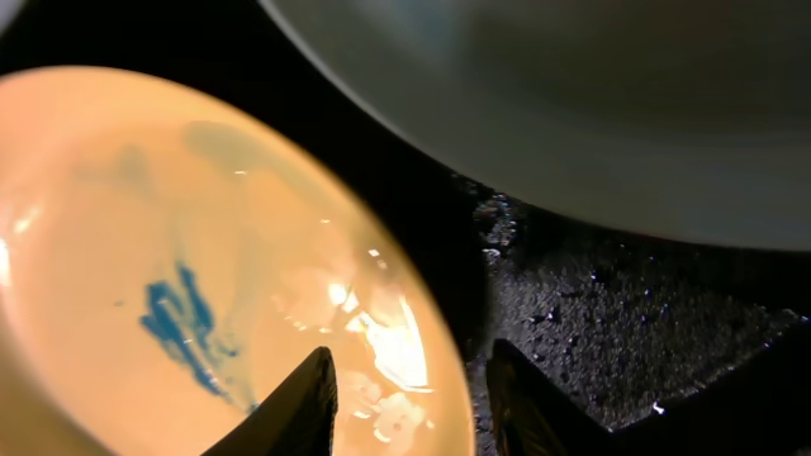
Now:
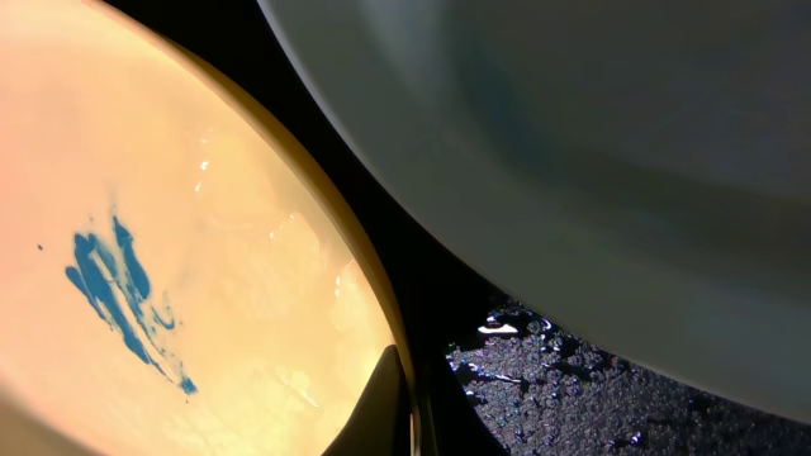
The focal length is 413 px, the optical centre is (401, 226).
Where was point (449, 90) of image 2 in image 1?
out of view
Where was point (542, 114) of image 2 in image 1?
out of view
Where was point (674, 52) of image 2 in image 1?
out of view
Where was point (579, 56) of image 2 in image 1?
out of view
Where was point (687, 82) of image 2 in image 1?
out of view
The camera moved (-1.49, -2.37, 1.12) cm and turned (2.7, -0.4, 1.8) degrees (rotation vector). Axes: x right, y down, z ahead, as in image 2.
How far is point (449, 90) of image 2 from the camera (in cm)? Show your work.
Same point in image 1: out of view, so can't triangulate
Depth by eye ≈ 6.9 cm
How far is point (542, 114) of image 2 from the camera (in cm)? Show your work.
Same point in image 1: out of view, so can't triangulate
Depth by eye ≈ 7.0 cm
